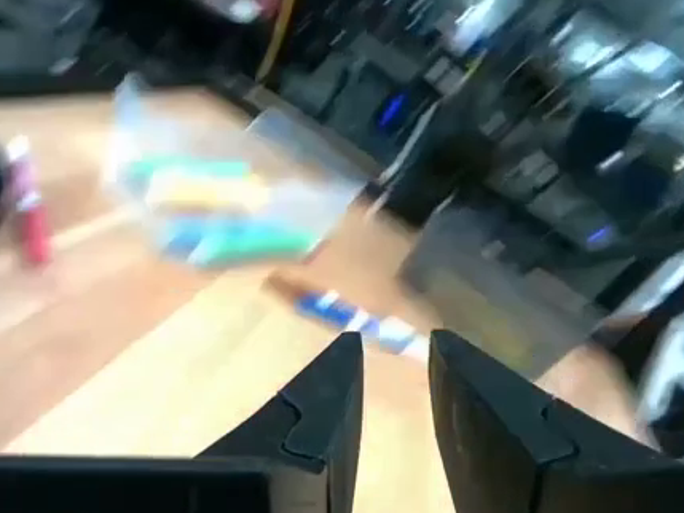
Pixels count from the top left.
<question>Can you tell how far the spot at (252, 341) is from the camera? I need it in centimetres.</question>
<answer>Approx. 36.2 cm</answer>
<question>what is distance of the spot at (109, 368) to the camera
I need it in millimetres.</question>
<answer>Approx. 273 mm</answer>
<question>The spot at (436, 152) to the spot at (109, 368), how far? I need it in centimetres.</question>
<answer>Approx. 51.8 cm</answer>
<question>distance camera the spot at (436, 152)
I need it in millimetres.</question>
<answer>Approx. 682 mm</answer>
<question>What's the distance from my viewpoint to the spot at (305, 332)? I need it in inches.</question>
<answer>Approx. 16.1 in</answer>
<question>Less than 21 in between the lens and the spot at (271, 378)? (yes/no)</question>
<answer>Yes</answer>
